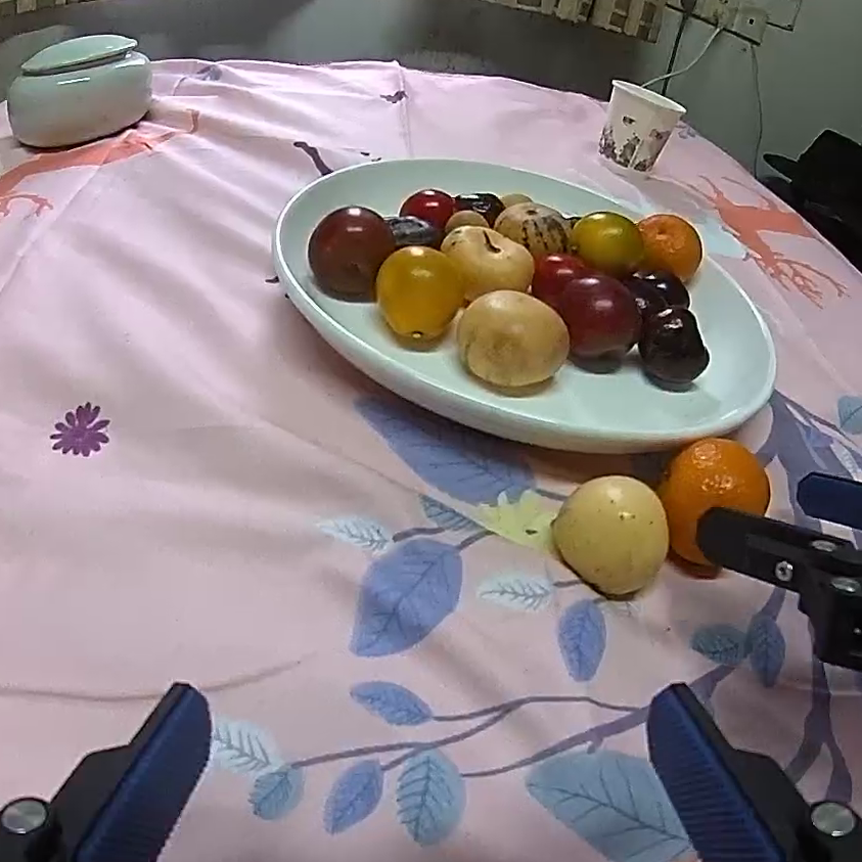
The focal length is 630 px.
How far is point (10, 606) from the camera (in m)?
0.164
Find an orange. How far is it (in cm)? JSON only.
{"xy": [719, 471], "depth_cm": 20.3}
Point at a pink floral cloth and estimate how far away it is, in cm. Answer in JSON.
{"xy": [37, 462], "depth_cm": 20.0}
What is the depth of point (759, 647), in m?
0.201
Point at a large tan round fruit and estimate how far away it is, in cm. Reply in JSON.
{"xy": [514, 342], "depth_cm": 23.7}
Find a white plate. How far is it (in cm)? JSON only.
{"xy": [628, 402], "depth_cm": 26.7}
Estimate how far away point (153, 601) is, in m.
0.175
